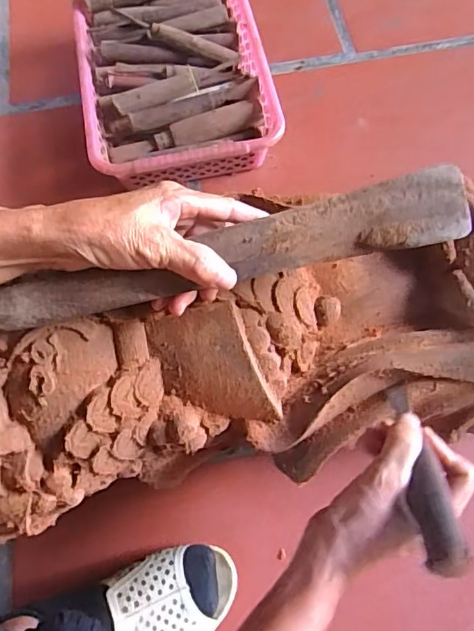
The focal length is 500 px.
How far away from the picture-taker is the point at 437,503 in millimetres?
321

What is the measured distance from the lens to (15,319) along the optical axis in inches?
13.76

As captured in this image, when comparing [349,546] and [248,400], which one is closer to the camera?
[349,546]

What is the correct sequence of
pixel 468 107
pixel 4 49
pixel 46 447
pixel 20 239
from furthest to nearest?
pixel 4 49 > pixel 468 107 > pixel 46 447 > pixel 20 239

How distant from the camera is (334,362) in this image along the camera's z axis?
0.424 metres

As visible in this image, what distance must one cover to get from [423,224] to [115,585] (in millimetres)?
405

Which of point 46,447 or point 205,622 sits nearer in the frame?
point 46,447

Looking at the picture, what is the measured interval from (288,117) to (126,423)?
49.6 centimetres

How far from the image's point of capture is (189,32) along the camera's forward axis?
0.642m

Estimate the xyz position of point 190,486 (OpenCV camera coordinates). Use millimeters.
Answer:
(-49, 181, 539)

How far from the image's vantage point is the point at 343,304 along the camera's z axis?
443 mm

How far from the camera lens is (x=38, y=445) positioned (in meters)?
0.382

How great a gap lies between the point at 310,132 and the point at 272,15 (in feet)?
0.715

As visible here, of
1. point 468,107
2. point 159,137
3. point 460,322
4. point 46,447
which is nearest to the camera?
point 46,447

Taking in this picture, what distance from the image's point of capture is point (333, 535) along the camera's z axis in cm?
33.8

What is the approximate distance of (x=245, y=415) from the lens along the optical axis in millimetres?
404

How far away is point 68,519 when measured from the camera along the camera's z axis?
0.517m

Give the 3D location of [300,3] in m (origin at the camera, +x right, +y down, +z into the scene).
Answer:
(0.098, -0.485, 0.754)

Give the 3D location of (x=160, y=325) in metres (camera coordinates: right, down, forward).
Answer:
(-0.060, 0.007, 0.393)

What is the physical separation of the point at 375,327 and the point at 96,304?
239mm

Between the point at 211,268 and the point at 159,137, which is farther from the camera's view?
the point at 159,137

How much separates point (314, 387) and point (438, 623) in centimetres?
27.7

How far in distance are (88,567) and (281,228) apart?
0.383m
